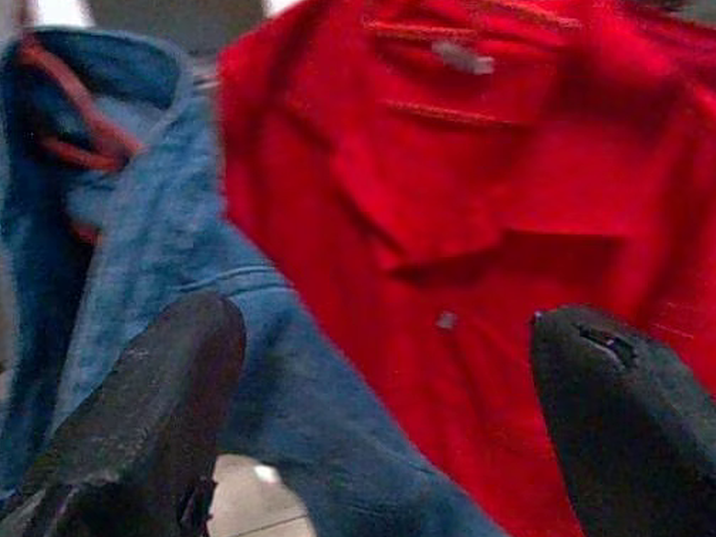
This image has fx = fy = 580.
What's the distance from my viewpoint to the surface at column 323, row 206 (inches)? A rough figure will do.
17 in.
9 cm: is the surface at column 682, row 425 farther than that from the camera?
No.
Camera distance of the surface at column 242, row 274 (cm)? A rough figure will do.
25 cm.
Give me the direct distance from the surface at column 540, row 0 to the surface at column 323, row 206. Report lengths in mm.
194 mm.
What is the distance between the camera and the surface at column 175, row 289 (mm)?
243 mm.
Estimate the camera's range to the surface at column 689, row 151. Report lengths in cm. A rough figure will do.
30 cm.
